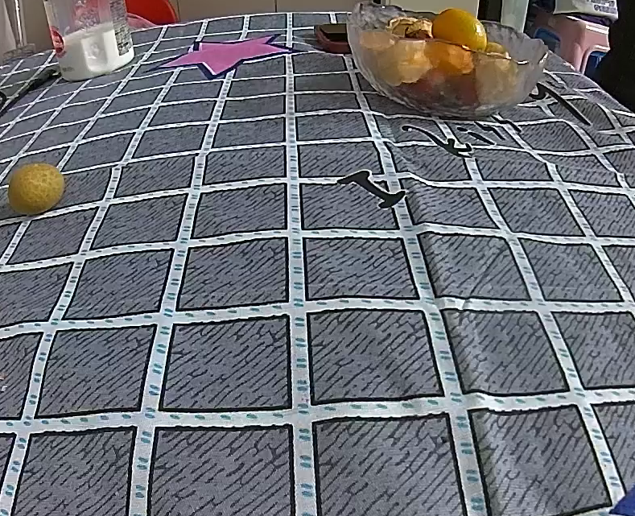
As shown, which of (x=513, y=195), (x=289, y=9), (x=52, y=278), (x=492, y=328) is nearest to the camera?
(x=492, y=328)

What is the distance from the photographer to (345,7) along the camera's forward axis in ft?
4.686

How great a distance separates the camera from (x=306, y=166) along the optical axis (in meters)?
0.232

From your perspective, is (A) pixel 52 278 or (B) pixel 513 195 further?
(B) pixel 513 195

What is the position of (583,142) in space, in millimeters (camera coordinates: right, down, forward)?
(154, -78, 259)

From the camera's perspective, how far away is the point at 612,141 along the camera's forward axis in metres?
0.259

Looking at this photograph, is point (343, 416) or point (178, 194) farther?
point (178, 194)

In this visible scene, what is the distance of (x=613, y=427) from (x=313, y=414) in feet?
0.303

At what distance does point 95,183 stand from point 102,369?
0.418ft

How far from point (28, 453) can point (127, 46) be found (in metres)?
0.394

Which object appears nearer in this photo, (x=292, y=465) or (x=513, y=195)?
(x=292, y=465)

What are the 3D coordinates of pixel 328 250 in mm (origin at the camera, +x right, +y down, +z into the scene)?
(4, -3, 184)

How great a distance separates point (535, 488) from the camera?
0.364ft

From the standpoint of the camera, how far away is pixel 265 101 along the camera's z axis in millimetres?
298

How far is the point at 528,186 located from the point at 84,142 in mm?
254

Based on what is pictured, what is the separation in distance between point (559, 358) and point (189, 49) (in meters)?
0.398

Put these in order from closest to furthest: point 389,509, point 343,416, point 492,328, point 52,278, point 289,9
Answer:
point 389,509, point 343,416, point 492,328, point 52,278, point 289,9

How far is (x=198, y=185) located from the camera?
225 millimetres

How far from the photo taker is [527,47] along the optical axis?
0.289 meters

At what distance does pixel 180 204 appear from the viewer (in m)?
0.215

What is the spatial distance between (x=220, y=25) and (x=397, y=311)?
1.409 feet

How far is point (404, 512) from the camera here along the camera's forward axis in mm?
108

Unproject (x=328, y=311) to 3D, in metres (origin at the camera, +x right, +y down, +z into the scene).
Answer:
(0.004, 0.018, 0.161)
